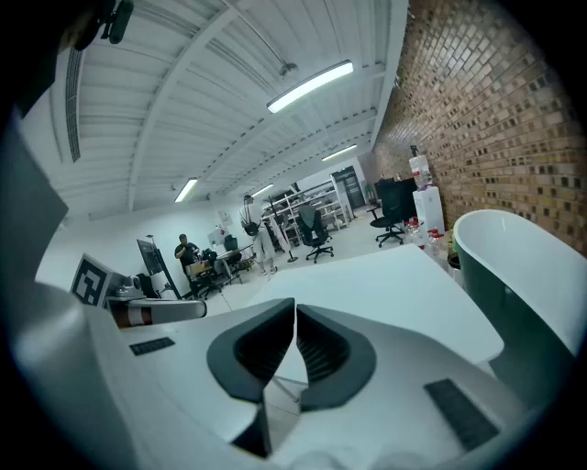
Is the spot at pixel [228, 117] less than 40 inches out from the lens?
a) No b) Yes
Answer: a)
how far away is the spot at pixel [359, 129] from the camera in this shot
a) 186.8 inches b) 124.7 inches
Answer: b)
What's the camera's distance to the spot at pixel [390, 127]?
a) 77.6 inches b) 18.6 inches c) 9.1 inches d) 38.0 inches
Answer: a)
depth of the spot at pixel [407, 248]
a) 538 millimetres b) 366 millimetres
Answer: a)
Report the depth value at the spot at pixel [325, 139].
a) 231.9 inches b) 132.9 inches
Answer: b)
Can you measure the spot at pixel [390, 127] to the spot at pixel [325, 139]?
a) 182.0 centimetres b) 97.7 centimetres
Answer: a)
